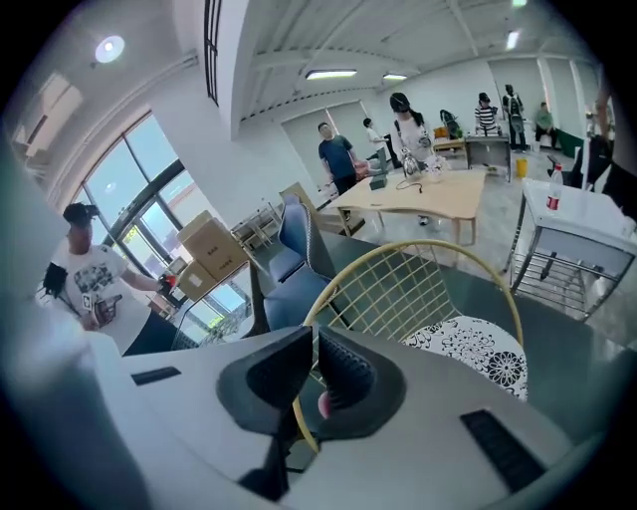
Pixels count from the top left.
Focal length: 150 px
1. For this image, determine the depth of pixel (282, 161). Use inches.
About 131.7 inches
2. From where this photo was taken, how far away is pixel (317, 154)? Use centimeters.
About 369.7 centimeters
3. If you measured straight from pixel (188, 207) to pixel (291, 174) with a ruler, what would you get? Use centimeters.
About 263.7 centimeters
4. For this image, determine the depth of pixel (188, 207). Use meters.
About 2.823 meters
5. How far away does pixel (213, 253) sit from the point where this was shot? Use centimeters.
About 194.8 centimeters
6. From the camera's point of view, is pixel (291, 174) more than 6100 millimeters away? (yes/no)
No
